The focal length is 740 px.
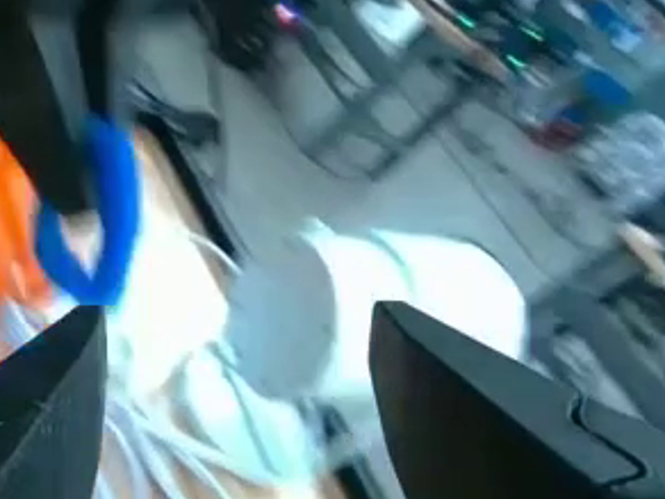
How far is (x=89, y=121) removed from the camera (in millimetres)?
205

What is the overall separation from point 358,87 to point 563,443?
3685 millimetres

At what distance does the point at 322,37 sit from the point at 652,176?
2138mm

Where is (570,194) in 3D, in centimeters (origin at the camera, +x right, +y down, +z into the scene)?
(142.3, -34.5, 492.7)

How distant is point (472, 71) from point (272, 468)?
11.026 feet

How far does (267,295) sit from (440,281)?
0.096m

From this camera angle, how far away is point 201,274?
563 mm

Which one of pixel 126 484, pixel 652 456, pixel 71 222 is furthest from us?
pixel 126 484

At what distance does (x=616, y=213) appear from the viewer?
15.703 feet

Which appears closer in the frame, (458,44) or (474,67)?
(458,44)

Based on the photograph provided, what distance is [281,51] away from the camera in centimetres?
358.0

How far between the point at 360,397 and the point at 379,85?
314.6cm

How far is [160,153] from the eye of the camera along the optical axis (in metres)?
0.639

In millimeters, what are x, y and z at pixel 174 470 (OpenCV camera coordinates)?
(-88, 122, 407)

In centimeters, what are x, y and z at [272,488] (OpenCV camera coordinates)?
(-3.9, 14.7, 46.5)

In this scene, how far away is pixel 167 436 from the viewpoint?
0.405 m

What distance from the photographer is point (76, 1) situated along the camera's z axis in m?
0.193

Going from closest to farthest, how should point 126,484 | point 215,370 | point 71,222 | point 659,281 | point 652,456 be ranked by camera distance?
point 652,456 < point 71,222 < point 126,484 < point 215,370 < point 659,281

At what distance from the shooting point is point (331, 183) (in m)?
3.347

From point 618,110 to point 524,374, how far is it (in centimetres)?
494.8

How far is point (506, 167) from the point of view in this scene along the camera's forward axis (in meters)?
5.048

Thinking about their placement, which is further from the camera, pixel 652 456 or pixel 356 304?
pixel 356 304

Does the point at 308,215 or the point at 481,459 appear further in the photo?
the point at 308,215
